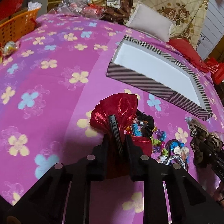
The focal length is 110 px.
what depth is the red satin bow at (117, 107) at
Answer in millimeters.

119 mm

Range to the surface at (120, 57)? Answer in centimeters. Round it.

26 cm

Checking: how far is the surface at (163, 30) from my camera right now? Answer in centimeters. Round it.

65 cm

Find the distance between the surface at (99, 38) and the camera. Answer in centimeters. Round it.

31 cm

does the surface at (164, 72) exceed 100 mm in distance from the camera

yep

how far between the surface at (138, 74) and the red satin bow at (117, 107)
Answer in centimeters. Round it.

10 cm

